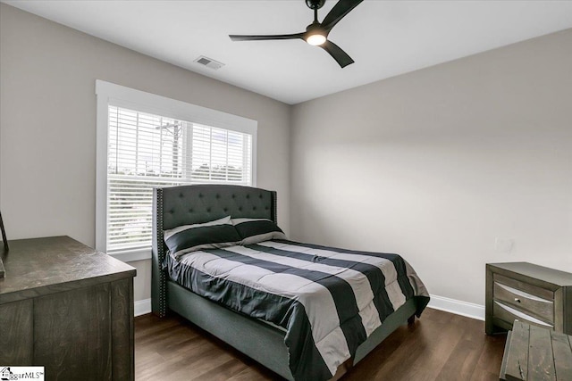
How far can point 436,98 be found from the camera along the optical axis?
325cm

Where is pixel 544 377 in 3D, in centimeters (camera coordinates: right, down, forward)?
(103, 75, 116)

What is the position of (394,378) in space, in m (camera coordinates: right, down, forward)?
(0.73, 1.27, 1.96)

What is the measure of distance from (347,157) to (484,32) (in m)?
1.94

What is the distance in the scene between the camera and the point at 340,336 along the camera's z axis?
1786mm

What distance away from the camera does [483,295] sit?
2918 millimetres

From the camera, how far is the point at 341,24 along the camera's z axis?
247 centimetres

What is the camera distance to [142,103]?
297 centimetres

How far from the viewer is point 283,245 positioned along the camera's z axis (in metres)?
3.21

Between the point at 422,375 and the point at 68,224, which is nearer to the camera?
the point at 422,375

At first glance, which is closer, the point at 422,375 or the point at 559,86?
the point at 422,375

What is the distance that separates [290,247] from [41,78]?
266 cm

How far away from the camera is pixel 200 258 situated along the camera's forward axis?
2.54 meters

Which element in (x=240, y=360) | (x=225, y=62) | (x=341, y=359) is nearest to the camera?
(x=341, y=359)

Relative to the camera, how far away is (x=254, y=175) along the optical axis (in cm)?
416

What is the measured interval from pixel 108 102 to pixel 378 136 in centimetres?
302

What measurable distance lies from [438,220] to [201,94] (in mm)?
3121

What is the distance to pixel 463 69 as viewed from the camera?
3.06 meters

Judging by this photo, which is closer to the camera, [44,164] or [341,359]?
[341,359]

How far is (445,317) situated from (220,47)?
3.54 m

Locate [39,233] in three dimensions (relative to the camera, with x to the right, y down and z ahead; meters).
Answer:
(-2.00, 0.35, 2.35)

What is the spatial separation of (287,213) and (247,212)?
104 cm

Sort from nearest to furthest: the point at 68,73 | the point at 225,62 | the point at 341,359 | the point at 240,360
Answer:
1. the point at 341,359
2. the point at 240,360
3. the point at 68,73
4. the point at 225,62
